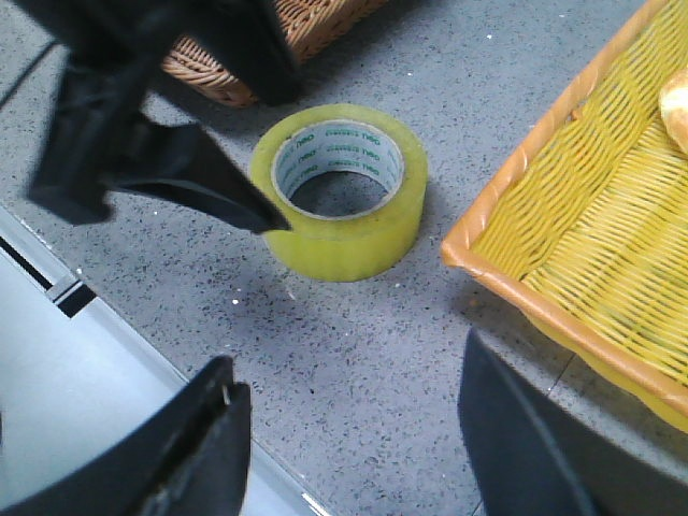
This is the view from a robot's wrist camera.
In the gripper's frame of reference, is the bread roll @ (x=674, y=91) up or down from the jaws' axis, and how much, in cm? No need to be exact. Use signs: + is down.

-4

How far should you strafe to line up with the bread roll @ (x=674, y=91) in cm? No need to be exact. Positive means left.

-22

